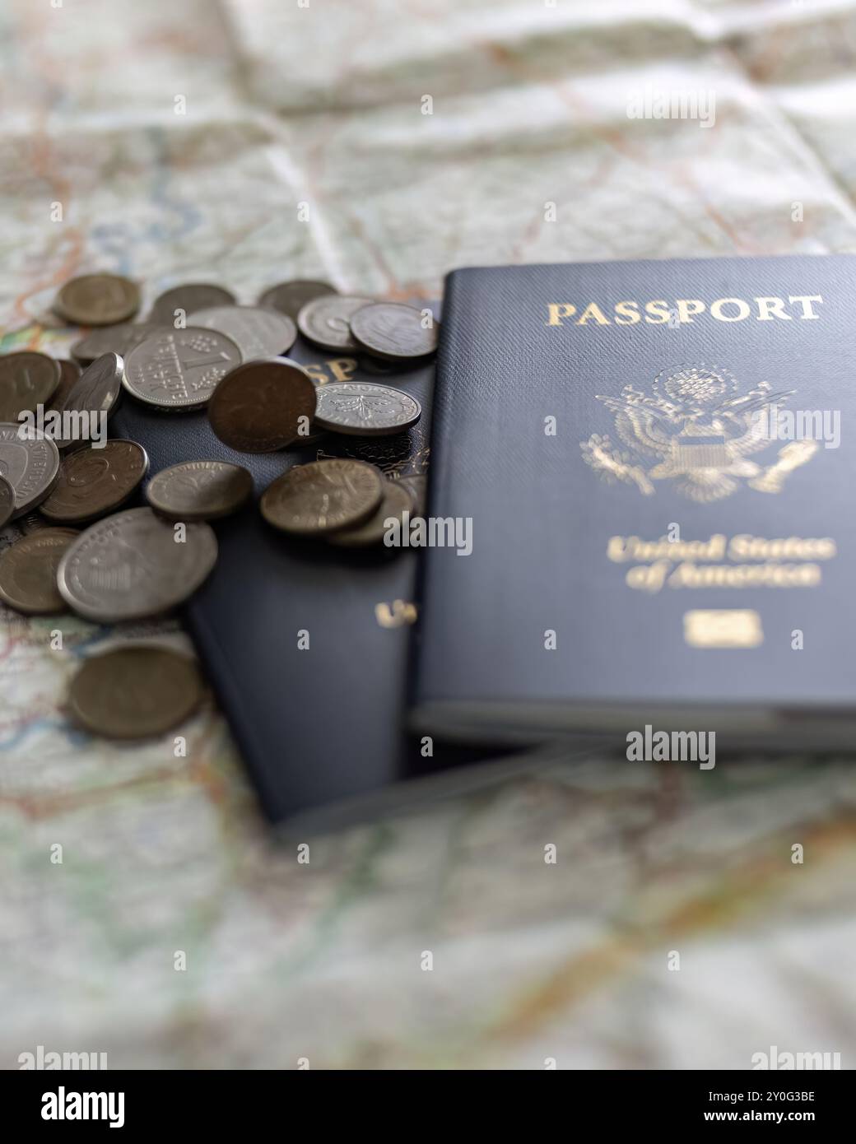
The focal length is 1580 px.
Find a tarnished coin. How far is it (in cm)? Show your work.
Location: (135, 566)
Edges: (58, 584), (216, 546)
Apparent size = sqrt((216 - 58)**2 + (584 - 546)**2) = 163 px
Actual size ~ 3.2 cm
Depth = focal length * actual size / apparent size = 1580 * 3.2 / 163 = 31.0 cm
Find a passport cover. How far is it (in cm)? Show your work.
Location: (326, 596)
Edges: (289, 352), (351, 819)
Apparent size = sqrt((351 - 289)**2 + (819 - 352)**2) = 471 px
Actual size ~ 8.8 cm
Depth = focal length * actual size / apparent size = 1580 * 8.8 / 471 = 29.5 cm
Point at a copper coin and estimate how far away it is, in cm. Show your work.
Location: (134, 692)
Edges: (67, 701), (202, 682)
Apparent size = sqrt((202 - 67)**2 + (701 - 682)**2) = 136 px
Actual size ~ 2.6 cm
Depth = focal length * actual size / apparent size = 1580 * 2.6 / 136 = 30.2 cm
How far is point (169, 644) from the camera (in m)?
0.310
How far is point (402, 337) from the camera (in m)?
0.360
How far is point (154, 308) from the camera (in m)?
0.401
